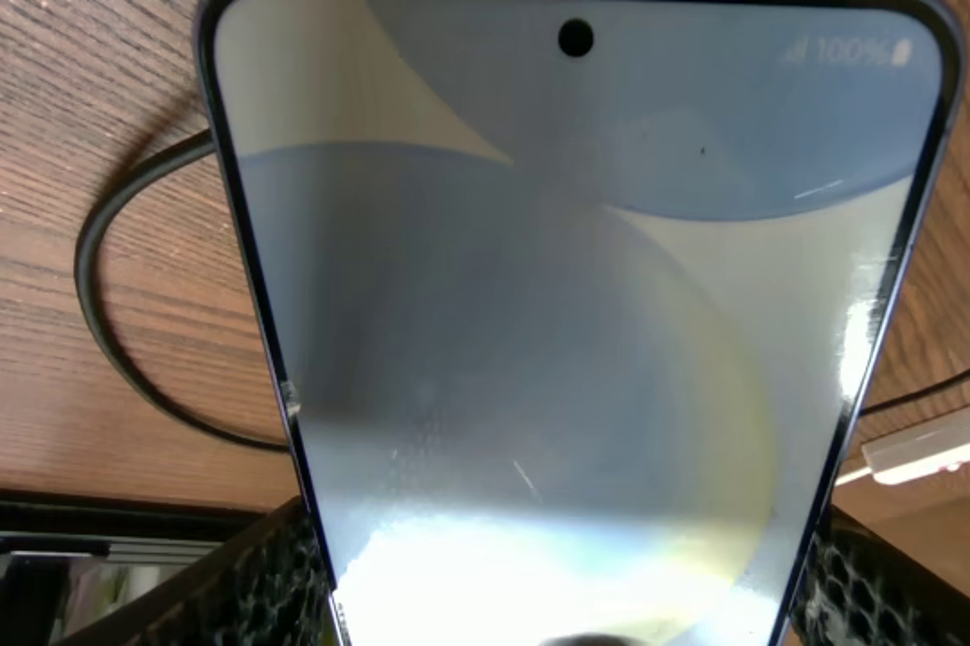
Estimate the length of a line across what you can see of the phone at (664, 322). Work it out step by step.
Real span ≈ 7.6 cm
Endpoints: (261, 322), (886, 322)
Span in the image = 886 - 261 = 625 px
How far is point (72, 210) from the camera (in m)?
0.15
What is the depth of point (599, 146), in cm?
6.2
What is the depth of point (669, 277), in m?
0.07
